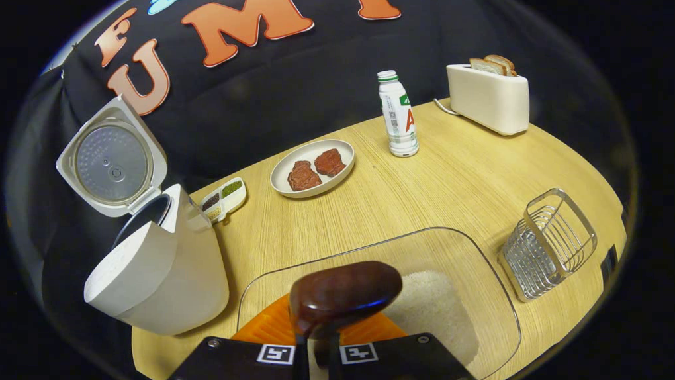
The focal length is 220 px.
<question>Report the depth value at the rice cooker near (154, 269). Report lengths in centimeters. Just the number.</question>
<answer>14.8</answer>
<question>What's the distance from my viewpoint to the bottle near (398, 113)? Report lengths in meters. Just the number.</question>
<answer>0.366</answer>
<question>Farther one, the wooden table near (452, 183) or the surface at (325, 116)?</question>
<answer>surface at (325, 116)</answer>
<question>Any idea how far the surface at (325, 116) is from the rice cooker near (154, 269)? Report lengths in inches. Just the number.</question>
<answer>26.6</answer>
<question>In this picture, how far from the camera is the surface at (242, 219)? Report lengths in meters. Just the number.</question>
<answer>0.451</answer>
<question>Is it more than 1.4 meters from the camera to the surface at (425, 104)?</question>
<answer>no</answer>
